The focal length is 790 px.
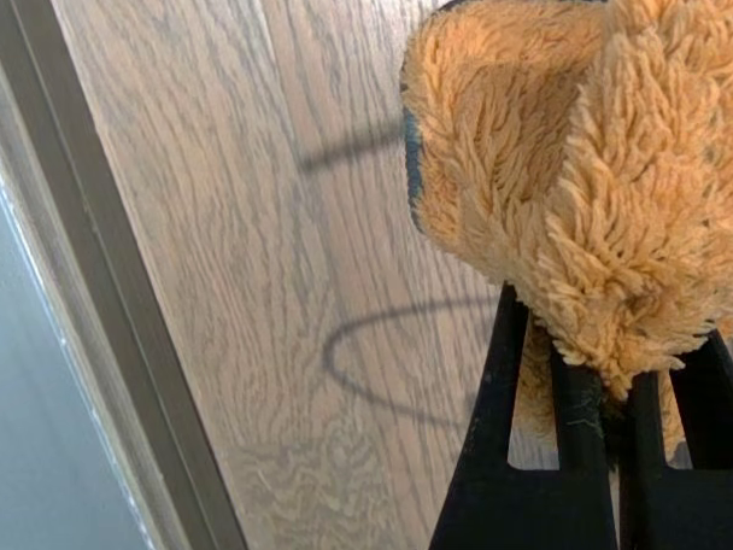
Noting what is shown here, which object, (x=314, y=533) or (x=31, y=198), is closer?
(x=31, y=198)

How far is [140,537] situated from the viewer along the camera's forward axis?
0.527 meters

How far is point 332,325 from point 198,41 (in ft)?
0.623

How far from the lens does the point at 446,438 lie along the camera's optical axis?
21.91 inches

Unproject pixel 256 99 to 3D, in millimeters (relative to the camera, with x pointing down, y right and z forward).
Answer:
(-101, -61, 476)

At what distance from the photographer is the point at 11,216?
449mm

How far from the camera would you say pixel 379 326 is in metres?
0.526

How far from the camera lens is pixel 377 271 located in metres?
0.510

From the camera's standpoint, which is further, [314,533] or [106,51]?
[314,533]

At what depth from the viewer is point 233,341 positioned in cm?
54.9

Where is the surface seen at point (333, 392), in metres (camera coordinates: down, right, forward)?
(0.081, -0.020, 0.554)

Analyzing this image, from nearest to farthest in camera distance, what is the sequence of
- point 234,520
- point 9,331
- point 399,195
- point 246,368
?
point 9,331 → point 399,195 → point 246,368 → point 234,520

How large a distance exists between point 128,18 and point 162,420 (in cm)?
24.3

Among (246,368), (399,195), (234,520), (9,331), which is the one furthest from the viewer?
(234,520)

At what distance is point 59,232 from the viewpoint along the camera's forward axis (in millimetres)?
465

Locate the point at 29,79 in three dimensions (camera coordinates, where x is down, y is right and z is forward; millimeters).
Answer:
(-102, -171, 450)

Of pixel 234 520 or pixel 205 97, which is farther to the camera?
pixel 234 520

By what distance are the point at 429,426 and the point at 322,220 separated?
0.165 metres

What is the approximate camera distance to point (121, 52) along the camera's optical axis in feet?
1.569

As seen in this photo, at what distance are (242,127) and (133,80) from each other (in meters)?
0.065

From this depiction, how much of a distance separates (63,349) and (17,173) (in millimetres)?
100

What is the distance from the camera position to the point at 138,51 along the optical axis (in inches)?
18.73

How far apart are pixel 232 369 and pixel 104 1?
0.239 metres
